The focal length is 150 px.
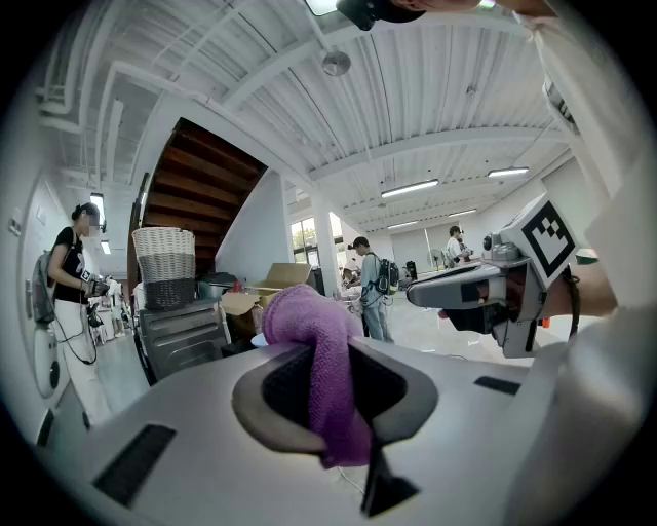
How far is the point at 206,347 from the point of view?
0.760 metres

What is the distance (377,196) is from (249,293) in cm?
354.2

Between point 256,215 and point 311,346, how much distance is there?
236.5cm

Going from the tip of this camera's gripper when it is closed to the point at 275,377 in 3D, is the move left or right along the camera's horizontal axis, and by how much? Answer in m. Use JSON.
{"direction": "left", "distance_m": 0.034}

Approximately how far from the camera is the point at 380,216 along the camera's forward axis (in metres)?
4.425

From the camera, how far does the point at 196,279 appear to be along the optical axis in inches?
64.78

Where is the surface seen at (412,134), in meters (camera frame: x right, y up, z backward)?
(1.146, 1.818, -1.650)

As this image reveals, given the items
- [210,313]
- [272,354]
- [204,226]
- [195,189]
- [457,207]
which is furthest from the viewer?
[457,207]

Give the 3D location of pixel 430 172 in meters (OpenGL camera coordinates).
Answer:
(2.067, 1.891, -2.604)

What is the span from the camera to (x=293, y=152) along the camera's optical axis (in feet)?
5.993

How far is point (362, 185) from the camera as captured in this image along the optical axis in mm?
3015

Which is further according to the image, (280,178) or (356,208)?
(356,208)

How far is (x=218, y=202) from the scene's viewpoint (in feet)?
5.878

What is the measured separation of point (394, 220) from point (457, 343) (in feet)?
12.030

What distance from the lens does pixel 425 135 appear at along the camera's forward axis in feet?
5.312

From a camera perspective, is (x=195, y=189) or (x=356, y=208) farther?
(x=356, y=208)

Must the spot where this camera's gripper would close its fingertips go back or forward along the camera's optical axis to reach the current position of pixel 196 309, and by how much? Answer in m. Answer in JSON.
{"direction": "forward", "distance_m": 0.654}

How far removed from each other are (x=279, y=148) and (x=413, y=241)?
14.453 ft

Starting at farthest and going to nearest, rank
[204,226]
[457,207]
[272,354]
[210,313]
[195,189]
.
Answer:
[457,207], [204,226], [195,189], [210,313], [272,354]

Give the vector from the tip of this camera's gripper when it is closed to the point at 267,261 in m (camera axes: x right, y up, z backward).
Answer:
(-0.846, 0.083, -1.879)

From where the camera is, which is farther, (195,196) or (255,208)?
(255,208)

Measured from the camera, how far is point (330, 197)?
10.137 ft

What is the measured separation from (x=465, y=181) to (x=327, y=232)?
12.127ft

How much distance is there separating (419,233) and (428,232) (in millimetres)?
294

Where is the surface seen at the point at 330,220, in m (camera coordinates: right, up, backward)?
(-0.004, 0.780, -2.731)

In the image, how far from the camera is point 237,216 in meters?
2.211

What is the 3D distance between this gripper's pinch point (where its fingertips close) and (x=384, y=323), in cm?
212.2
